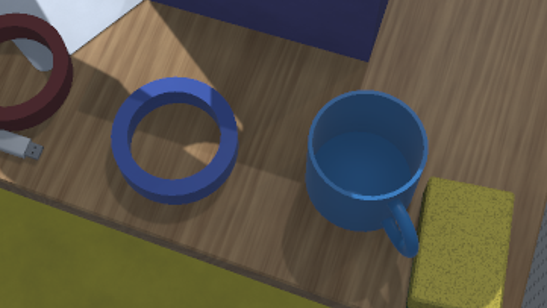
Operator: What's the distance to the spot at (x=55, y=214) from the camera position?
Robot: Maybe 1436 mm.
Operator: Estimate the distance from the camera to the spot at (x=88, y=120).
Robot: It's about 809 mm away.
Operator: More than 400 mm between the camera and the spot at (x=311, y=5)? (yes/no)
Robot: Yes
